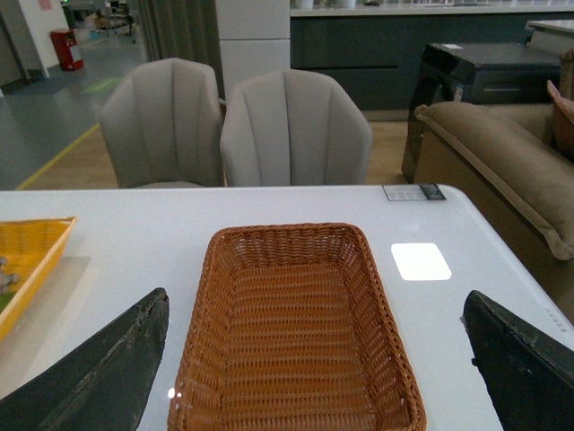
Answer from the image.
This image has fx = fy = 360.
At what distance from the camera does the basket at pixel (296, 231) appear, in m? ~0.573 m
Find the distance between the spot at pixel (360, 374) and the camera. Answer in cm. ~42.5 cm
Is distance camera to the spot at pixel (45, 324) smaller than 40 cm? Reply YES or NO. NO
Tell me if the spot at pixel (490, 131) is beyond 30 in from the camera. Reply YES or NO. YES
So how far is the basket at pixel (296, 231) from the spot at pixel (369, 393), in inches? ~10.2 in
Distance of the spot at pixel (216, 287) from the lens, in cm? ~49.3 cm
